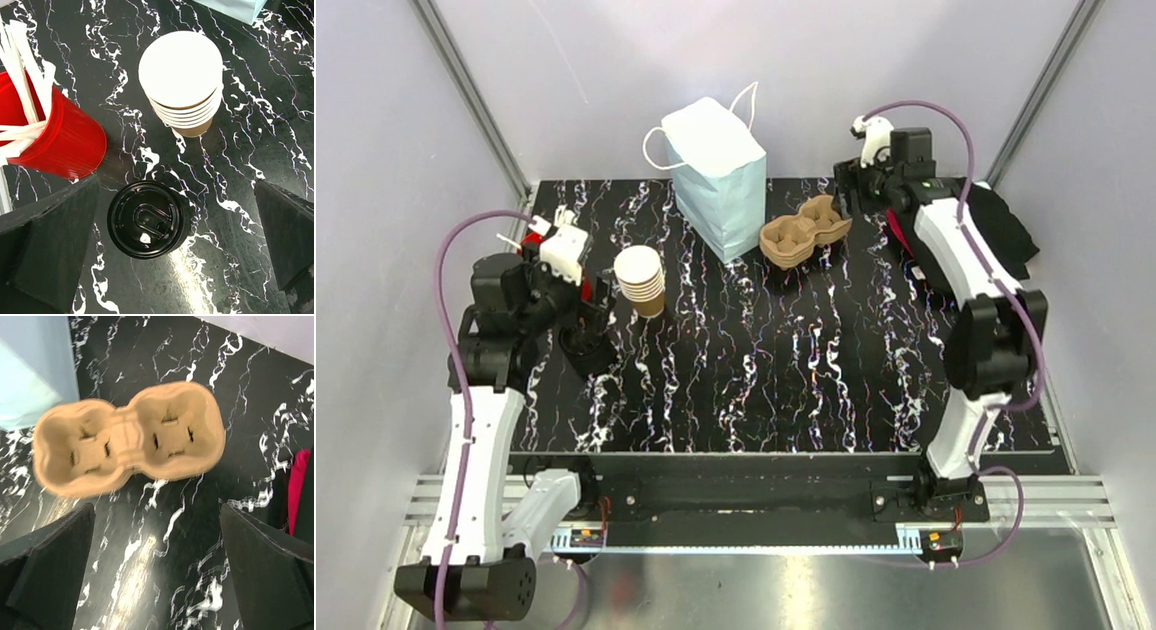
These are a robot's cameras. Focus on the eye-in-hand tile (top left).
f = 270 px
**Question:** Give your best guess for how wide the round black lid near (149, 219) is. Roughly is fine. Tell me briefly.
**Answer:** The breadth of the round black lid near (149, 219) is about 9 cm.

